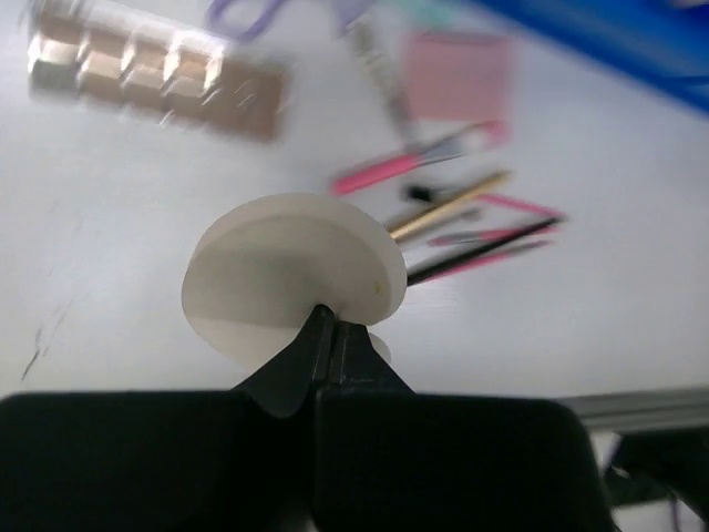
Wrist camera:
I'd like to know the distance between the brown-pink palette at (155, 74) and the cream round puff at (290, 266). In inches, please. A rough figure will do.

Around 7in.

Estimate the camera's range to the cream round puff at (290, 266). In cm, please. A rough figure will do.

Around 14cm.

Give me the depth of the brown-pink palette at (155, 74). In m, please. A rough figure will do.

Around 0.24m.

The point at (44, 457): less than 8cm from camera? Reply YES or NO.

YES.

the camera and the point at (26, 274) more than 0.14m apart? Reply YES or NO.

YES.

